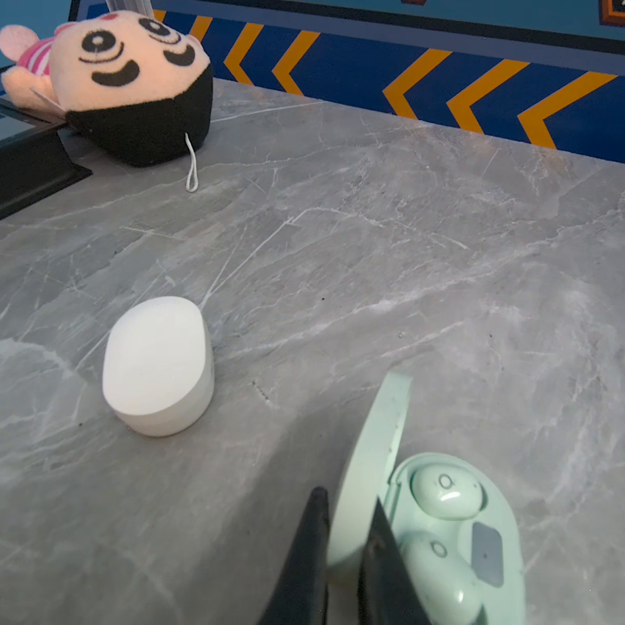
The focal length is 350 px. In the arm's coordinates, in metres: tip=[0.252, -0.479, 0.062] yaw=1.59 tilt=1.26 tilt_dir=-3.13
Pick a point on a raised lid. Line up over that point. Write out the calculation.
Raised lid: pixel (376, 444)
Spot straight below the gripper: (341, 508)
Offset right in the picture ~ 0.008 m
Offset up in the picture ~ 0.007 m
Picture right, in the arm's axes = (cos(yaw), sin(yaw)) = (cos(1.59), sin(1.59)) = (-0.019, 1.000)
Picture up, in the arm's axes = (-sin(yaw), cos(yaw)) = (-1.000, -0.019)
Move = offset right * picture right + offset up * picture up = 0.008 * (-0.019, 1.000) + 0.007 * (-1.000, -0.019) = (-0.007, 0.008) m
Goal = tip + move = (0.252, -0.479) + (-0.007, 0.008) = (0.245, -0.471) m
Distance to move = sqrt((-0.007)**2 + 0.008**2) = 0.011 m
Lined up already (within 0.02 m)? 0.011 < 0.02, so yes
